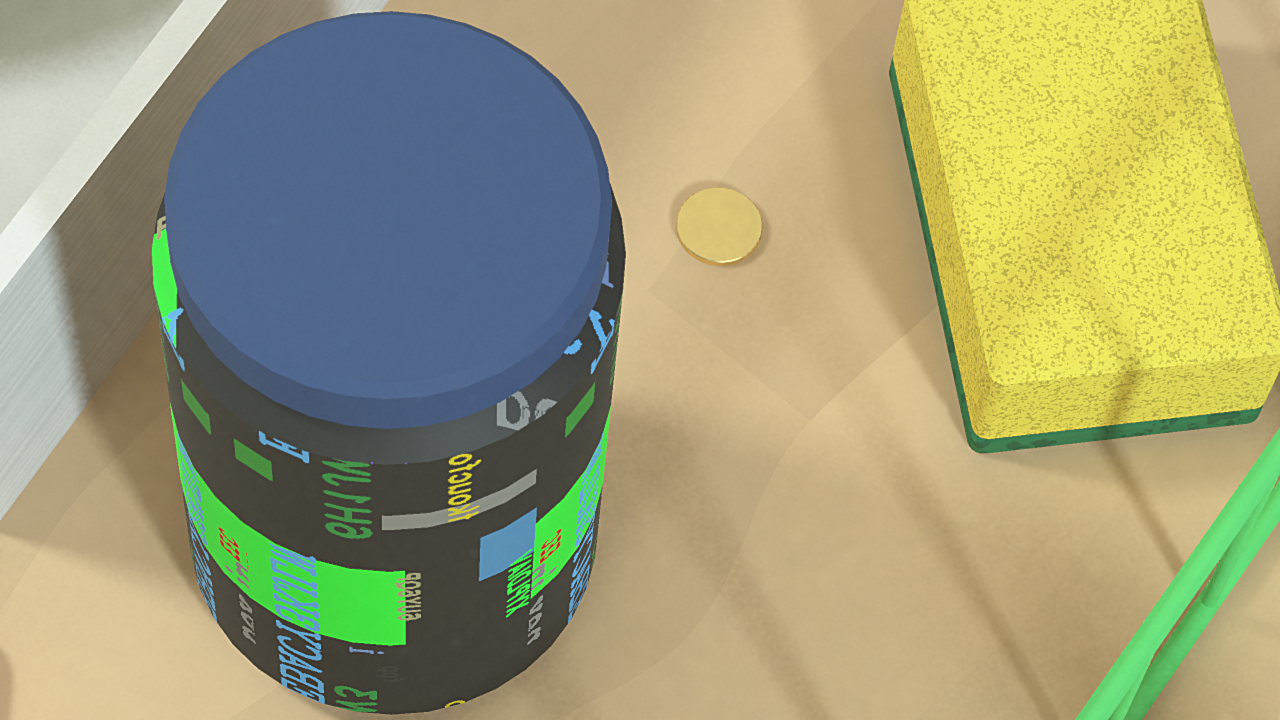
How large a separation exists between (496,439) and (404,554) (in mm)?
41

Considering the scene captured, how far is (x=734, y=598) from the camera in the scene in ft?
2.377

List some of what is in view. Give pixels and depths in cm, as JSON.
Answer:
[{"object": "jar", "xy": [390, 356], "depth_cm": 58.9}, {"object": "sponge", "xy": [1085, 218], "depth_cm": 73.0}]

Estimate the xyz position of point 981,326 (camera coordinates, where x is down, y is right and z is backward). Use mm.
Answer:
(-7, 68, -719)

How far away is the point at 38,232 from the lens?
66.9 centimetres

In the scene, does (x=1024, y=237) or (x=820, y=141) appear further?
(x=820, y=141)

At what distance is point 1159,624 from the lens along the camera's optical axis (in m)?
0.637

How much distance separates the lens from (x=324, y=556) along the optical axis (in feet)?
2.098

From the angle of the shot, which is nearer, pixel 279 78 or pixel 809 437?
pixel 279 78

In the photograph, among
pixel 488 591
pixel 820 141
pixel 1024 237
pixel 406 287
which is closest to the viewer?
pixel 406 287

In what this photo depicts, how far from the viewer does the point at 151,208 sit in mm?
714

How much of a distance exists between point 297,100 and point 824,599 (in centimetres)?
17.6

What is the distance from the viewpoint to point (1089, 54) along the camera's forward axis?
0.748 m

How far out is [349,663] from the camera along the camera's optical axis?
681mm

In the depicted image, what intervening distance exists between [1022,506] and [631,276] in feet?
0.313

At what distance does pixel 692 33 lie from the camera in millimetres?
786

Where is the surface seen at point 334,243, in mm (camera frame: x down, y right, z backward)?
(-19, -51, -598)
